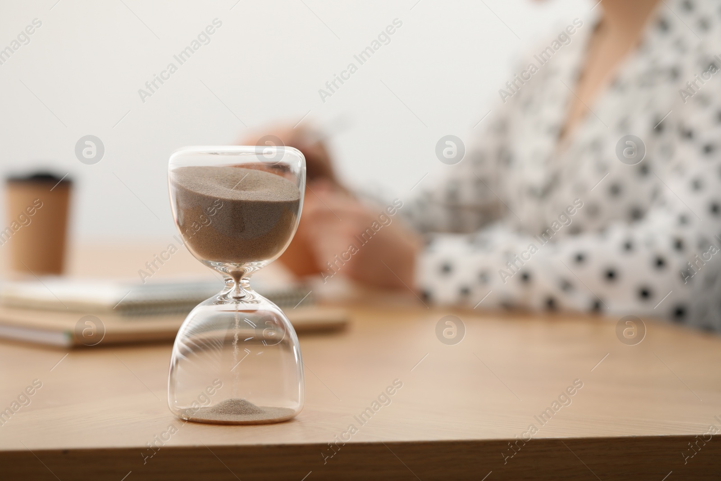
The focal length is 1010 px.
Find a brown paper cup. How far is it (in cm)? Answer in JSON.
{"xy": [36, 223], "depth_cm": 92.4}
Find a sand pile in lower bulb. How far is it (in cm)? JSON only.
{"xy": [241, 413], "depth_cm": 47.0}
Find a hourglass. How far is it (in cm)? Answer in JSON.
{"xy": [237, 318], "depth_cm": 48.1}
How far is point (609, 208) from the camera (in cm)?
95.4
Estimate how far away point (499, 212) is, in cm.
122.3
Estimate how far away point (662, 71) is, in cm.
93.9
